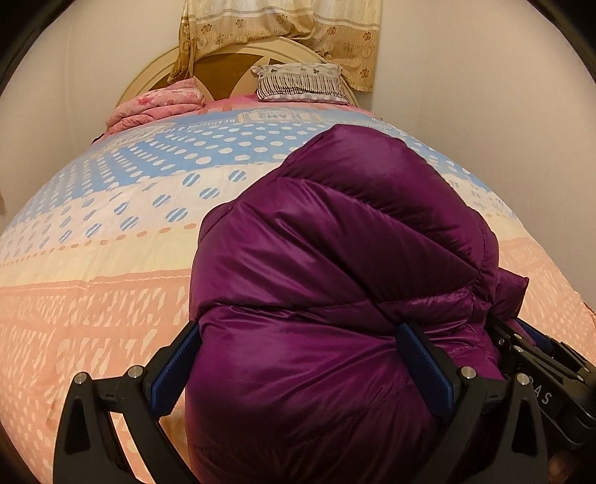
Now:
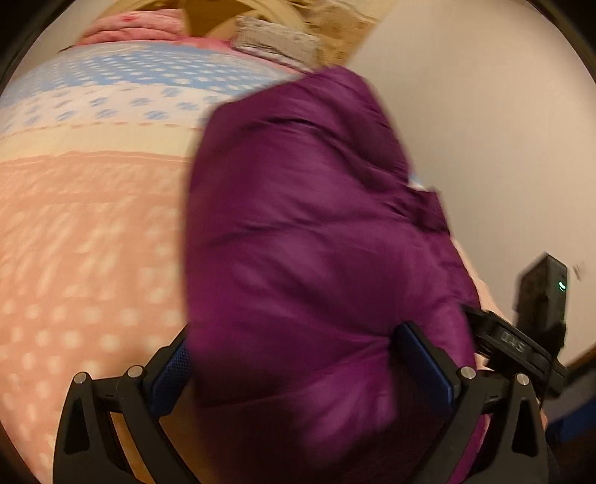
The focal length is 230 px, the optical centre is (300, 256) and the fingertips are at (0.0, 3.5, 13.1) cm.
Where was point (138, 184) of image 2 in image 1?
[160, 314]
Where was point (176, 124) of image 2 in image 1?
[195, 223]
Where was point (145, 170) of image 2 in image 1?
[165, 294]
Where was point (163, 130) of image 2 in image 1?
[183, 235]
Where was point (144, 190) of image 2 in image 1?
[166, 321]
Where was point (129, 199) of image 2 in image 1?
[153, 334]
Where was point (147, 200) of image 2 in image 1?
[168, 333]
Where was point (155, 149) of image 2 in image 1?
[173, 263]
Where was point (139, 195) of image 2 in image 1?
[162, 328]
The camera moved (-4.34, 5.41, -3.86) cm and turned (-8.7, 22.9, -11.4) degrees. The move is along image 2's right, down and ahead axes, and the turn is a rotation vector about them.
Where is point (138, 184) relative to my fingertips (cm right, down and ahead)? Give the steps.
Match in image 1: (160, 314)
Lens distortion: large, but it has little effect on this depth
Corrected for the turn = (160, 314) rotated by (8.7, -22.9, 11.4) degrees = (-23, 243)
Shift in x = -23 - 138 = -161 px
Pixels from centre = -23 - 300 = -323 px
Depth = (focal length · move right - pixels from centre · move ahead) / shift = (230 · (-4.34) - (-323) · (-3.86)) / (-161) = (-998.2 - 1246.78) / (-161) = -2244.98 / (-161) = 13.9 cm
Right of the camera ≈ -12.6 cm
Down from the camera ≈ -5.6 cm
From the fingertips = (right, down, depth) - fingertips = (-12.6, -5.6, 13.9) - (0.0, 3.5, 13.1) = (-12.6, -9.1, 0.8) cm
If I closed now, would that point be between the fingertips? no
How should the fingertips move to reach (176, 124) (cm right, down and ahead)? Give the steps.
Match in image 1: (195, 223)
Lens distortion: too large to triangulate
Estimated depth ≈ 20.8 cm
Right of the camera ≈ -14.6 cm
Down from the camera ≈ -15.5 cm
From the fingertips = (right, down, depth) - fingertips = (-14.6, -15.5, 20.8) - (0.0, 3.5, 13.1) = (-14.6, -19.0, 7.7) cm
If I closed now, would that point be between the fingertips? no
